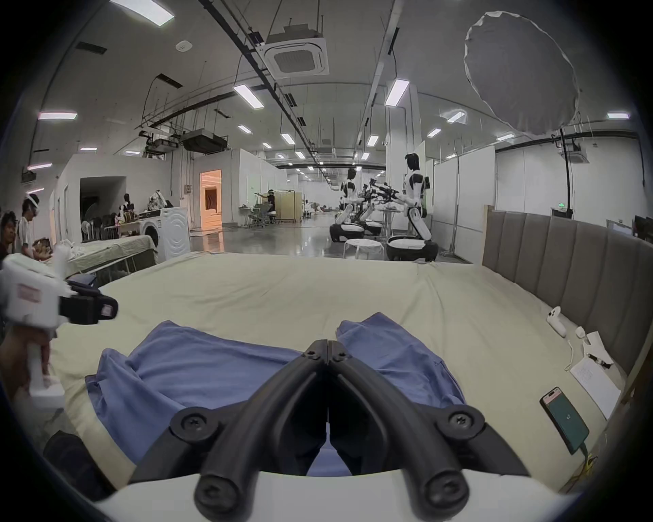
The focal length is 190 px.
Input: The spot at pixel column 332, row 306 and the spot at pixel column 421, row 360: which of them is farther from the lens?
Output: the spot at pixel column 332, row 306
Input: The spot at pixel column 265, row 344 and the spot at pixel column 222, row 171: which of them is farther from the lens?
Output: the spot at pixel column 222, row 171
Input: The spot at pixel column 435, row 170 and the spot at pixel column 288, row 313: which of them is farther from the lens?
Output: the spot at pixel column 435, row 170
Input: What's the camera depth reading for the spot at pixel column 471, row 230?
Output: 246.5 cm
Input: what is distance between the spot at pixel column 332, row 306 and the spot at pixel column 471, row 230
Output: 302.2 cm
Input: I need the actual distance from the spot at pixel column 265, row 344 to the spot at pixel column 421, row 360, not the on-screen one.
Output: 31.1 cm
Input: Distance, the spot at pixel column 435, row 170 to the spot at pixel column 222, row 171?
Output: 734.3 cm
